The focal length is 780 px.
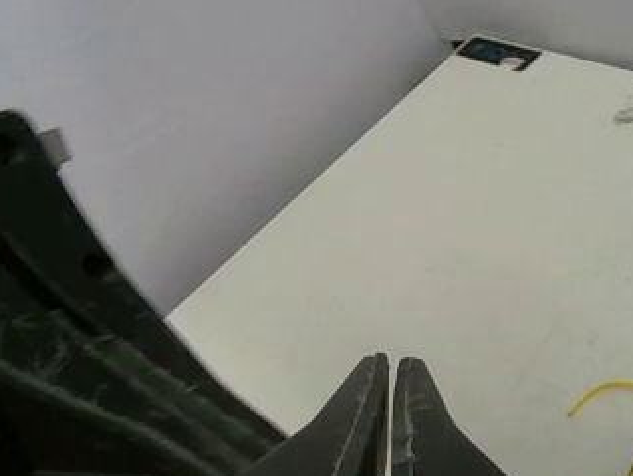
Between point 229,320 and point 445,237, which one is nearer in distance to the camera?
point 445,237

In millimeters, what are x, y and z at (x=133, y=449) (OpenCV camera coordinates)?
(-35, 41, 152)

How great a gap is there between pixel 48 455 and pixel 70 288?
35mm

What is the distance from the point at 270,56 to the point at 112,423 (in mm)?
727

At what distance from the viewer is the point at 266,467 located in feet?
0.300

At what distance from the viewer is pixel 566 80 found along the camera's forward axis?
75.6 cm

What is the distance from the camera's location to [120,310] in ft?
0.563

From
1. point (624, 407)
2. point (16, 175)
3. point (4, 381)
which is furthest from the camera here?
point (624, 407)

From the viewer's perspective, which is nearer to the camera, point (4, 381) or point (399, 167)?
point (4, 381)

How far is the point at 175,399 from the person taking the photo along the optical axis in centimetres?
15.7

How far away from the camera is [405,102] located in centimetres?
87.3

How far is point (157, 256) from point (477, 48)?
1.372 feet

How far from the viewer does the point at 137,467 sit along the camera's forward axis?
0.154m

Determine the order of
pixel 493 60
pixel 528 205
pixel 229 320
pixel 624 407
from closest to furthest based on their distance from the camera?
pixel 624 407
pixel 528 205
pixel 229 320
pixel 493 60

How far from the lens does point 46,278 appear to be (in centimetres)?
16.9

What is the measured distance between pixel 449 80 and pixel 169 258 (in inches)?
14.14

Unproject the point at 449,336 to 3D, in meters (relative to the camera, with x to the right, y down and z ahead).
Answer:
(0.106, 0.078, 0.608)

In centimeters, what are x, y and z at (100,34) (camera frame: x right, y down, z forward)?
(-19.3, -18.3, 75.1)

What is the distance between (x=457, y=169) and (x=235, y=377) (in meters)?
0.285

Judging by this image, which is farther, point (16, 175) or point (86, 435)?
point (16, 175)

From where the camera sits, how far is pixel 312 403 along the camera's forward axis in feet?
2.082

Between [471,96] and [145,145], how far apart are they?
335 mm

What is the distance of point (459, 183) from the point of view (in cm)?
73.0
